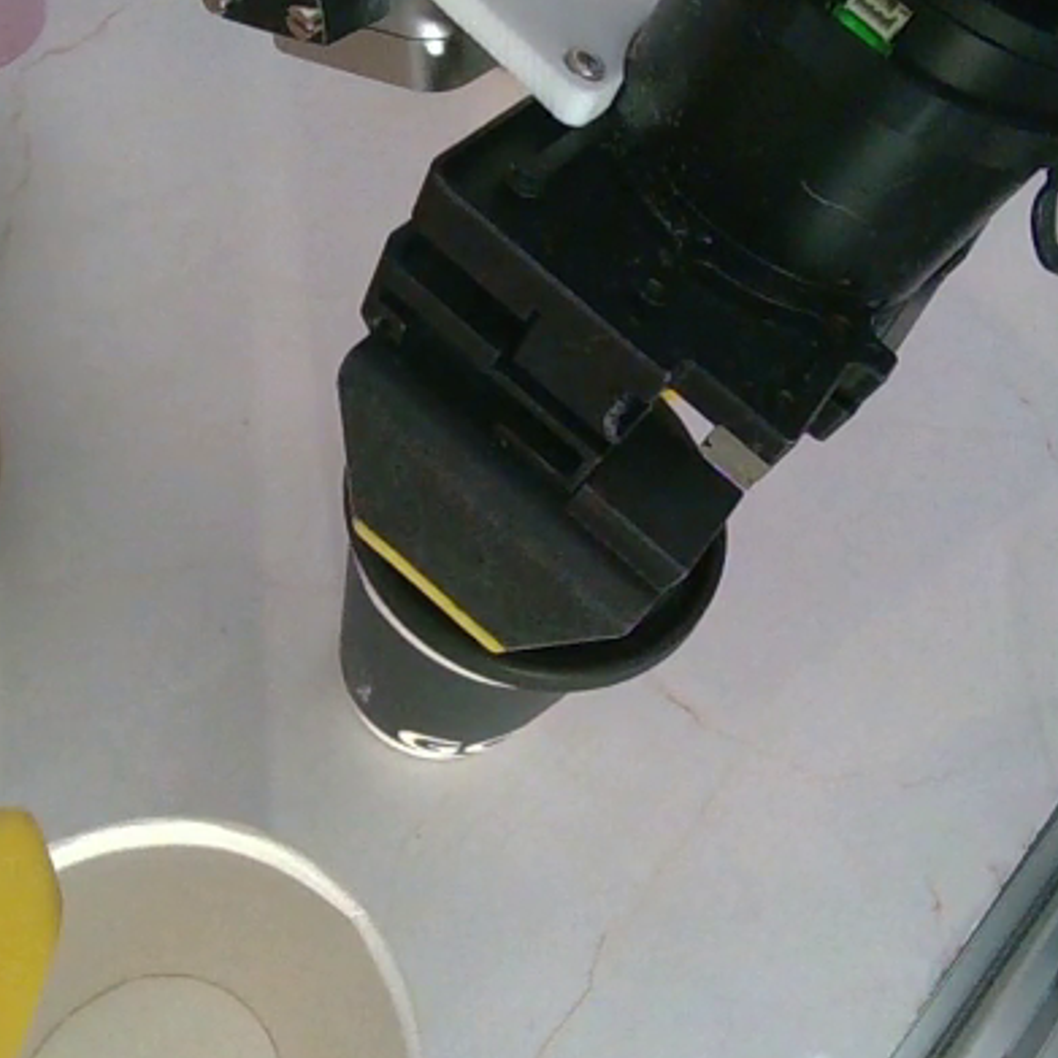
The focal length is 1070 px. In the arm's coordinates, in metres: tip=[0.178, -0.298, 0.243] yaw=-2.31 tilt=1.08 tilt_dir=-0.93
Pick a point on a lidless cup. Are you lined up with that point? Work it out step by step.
Lidless cup: pixel (198, 980)
Going straight down, the gripper lands at: (368, 1020)
Gap right in the image ≈ -0.027 m
Gap up in the image ≈ 0.018 m
Image right, in the arm's axes = (cos(yaw), sin(yaw)) = (cos(-2.31), sin(-2.31)) = (-0.674, -0.739)
Image up, in the arm's axes = (-sin(yaw), cos(yaw)) = (0.739, -0.674)
Move = gap right * image right + gap up * image up = -0.027 * (-0.674, -0.739) + 0.018 * (0.739, -0.674) = (0.032, 0.008) m
Goal = tip + move = (0.178, -0.298) + (0.032, 0.008) = (0.210, -0.290) m
Length of the move = sqrt(0.032^2 + 0.008^2) = 0.033 m
Lined up (within 0.02 m)? 0.033 >= 0.02, so no
